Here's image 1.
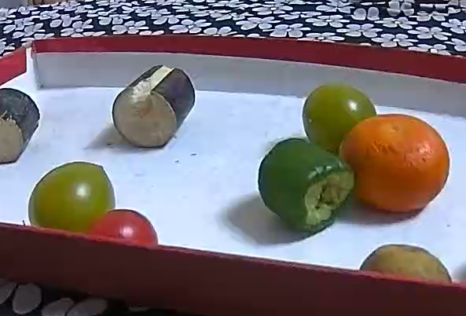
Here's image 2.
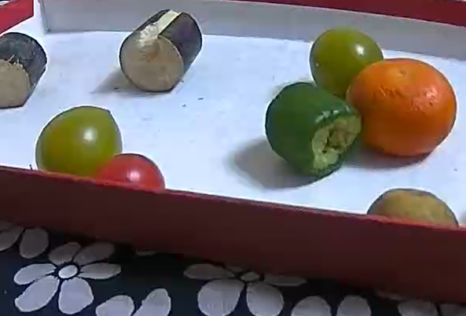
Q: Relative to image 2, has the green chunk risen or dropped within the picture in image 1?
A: Dropped
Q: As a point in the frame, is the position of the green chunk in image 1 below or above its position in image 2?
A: Below
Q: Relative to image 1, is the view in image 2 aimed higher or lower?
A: Lower
